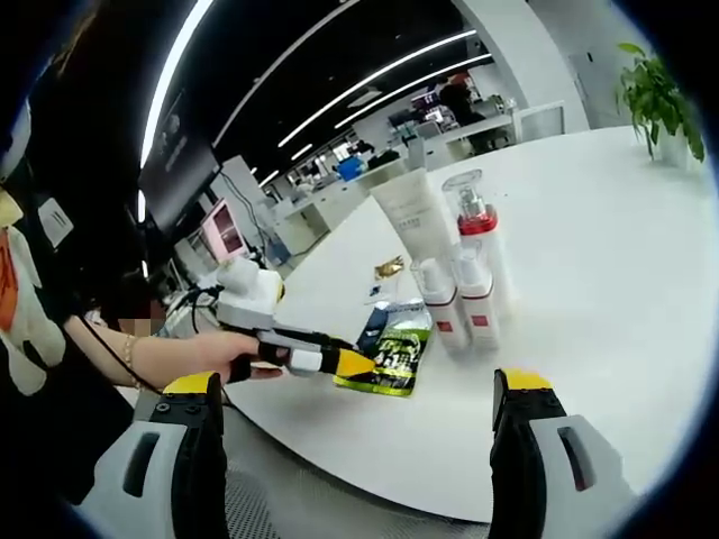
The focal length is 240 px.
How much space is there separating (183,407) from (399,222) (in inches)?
8.94

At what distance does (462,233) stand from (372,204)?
0.914m

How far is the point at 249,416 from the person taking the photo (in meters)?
0.312

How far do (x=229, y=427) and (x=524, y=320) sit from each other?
0.482m

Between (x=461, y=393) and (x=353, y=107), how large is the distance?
252.54 inches

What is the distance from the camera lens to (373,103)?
15.945 ft

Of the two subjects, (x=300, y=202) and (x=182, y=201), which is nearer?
(x=182, y=201)

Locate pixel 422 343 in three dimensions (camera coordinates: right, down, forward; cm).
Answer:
(8.3, 9.0, 27.8)

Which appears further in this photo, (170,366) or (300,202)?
(300,202)

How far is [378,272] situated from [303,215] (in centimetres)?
373.2

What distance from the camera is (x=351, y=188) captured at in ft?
9.101

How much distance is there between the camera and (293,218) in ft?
12.740

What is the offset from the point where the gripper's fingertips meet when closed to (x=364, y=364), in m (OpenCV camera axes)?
(-0.001, 0.052, 0.132)

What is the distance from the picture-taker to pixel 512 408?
6.4 centimetres

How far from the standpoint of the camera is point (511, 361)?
0.191m

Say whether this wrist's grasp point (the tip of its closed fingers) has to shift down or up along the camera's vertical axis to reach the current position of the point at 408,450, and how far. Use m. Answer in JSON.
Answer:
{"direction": "down", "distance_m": 0.114}

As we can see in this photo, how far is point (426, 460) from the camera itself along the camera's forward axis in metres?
0.155

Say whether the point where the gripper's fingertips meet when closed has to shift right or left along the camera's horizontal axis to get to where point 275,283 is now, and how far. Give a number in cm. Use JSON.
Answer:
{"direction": "left", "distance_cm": 9.9}

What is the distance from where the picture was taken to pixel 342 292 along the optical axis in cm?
51.4

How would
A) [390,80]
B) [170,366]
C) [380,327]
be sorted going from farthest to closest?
[390,80]
[380,327]
[170,366]

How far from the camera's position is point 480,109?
2.679 m

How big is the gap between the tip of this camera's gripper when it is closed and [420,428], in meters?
0.126

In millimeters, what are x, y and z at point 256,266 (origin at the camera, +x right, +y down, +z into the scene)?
(-105, -4, 237)

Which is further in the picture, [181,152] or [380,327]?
[181,152]

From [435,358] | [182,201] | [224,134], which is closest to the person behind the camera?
[435,358]

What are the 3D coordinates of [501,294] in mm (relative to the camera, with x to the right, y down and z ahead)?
(149, 25, 210)

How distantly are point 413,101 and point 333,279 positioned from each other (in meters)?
5.287
